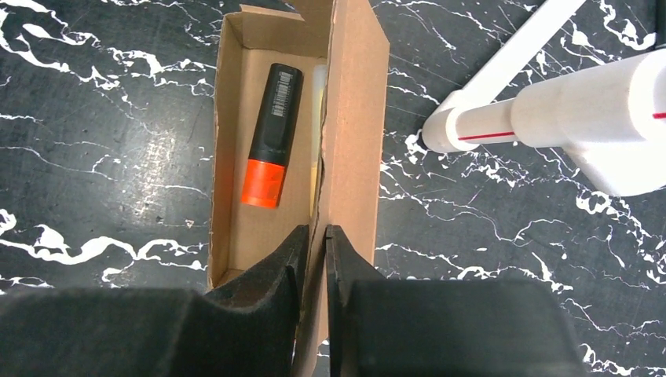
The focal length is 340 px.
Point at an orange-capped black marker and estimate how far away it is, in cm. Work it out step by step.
Pixel: (278, 111)
Edges: (258, 206), (287, 66)
Span in pixels = sqrt((287 - 258)**2 + (206 - 66)**2) = 143 px
Actual span ~ 10.4 cm
Distance = focal length * actual span / span in pixels = 340 * 10.4 / 143 = 24.7 cm
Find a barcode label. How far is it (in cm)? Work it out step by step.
Pixel: (285, 76)
Edges: (277, 115), (286, 72)
Span in pixels = sqrt((286 - 277)**2 + (115 - 72)**2) = 44 px
Actual span ~ 3.2 cm
Distance = focal length * actual span / span in pixels = 340 * 3.2 / 44 = 24.7 cm
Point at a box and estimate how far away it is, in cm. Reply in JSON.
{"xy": [273, 34], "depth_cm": 22.9}
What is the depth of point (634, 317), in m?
0.361
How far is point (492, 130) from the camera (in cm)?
20.1
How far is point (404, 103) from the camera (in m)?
0.286
